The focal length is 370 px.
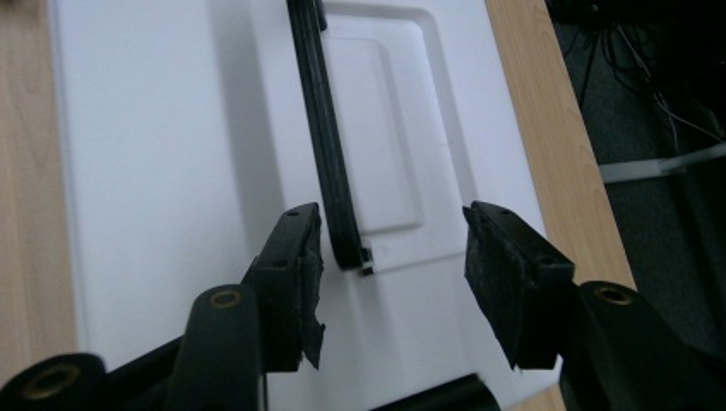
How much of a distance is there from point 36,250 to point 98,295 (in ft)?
0.155

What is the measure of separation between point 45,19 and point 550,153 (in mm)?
419

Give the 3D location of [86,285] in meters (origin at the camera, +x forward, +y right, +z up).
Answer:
(0.214, -0.160, -0.047)

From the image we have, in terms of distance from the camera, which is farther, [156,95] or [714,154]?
[714,154]

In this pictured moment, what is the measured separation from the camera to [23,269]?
0.215 meters

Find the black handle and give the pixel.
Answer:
(331, 154)

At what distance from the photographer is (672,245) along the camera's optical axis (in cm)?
131.7

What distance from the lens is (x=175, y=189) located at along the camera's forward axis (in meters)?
0.231

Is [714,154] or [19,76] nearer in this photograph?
[19,76]

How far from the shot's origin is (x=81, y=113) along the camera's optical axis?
0.225m

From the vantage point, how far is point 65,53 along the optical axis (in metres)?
0.229

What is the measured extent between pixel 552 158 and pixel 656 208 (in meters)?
1.295

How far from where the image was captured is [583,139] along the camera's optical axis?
385 millimetres

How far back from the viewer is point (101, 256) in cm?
21.7

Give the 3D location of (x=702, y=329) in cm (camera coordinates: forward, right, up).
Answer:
(129.3, 118.9, -43.5)

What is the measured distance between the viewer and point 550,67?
1.264 ft

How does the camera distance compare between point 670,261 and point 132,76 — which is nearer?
point 132,76

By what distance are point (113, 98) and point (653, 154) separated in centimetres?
168.7
